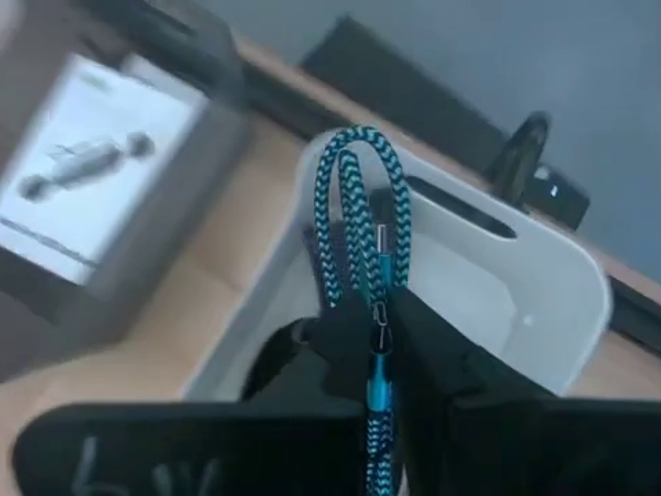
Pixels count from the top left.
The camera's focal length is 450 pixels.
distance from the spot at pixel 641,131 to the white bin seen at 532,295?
104 centimetres
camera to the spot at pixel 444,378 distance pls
6 centimetres
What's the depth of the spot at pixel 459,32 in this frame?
113 centimetres
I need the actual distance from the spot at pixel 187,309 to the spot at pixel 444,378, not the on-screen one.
22 centimetres
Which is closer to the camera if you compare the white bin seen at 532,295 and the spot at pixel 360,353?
the spot at pixel 360,353
